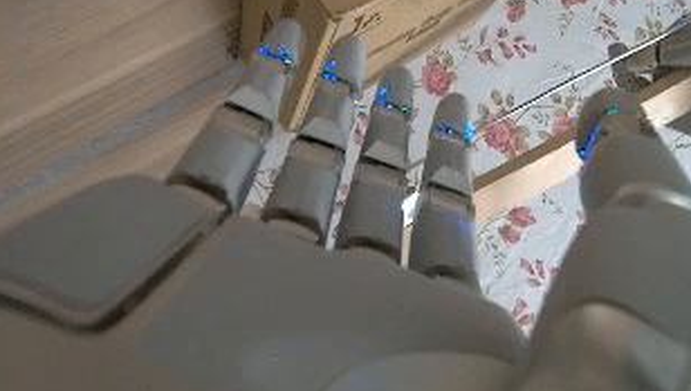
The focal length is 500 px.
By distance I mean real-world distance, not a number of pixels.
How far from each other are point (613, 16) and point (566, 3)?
0.092 metres

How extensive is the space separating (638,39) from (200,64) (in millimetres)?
764

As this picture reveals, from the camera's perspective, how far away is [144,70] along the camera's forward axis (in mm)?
309

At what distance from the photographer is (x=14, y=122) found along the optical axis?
279 millimetres

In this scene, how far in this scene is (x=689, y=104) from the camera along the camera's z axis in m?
0.350

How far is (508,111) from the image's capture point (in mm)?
722

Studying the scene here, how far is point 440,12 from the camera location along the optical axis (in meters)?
0.321

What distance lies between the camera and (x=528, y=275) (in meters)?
0.690

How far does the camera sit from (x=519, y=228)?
69.9 centimetres

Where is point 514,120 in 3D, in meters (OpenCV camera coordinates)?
(0.257, -0.106, 0.722)

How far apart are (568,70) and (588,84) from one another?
0.127 ft

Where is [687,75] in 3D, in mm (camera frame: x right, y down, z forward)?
(252, -81, 337)

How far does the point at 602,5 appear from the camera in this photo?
0.789 m

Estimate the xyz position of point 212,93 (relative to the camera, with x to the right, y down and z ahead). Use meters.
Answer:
(-0.104, -0.076, 0.402)

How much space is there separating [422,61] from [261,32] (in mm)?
462

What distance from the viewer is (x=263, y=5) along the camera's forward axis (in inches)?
10.79

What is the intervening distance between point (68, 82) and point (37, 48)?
0.131 ft
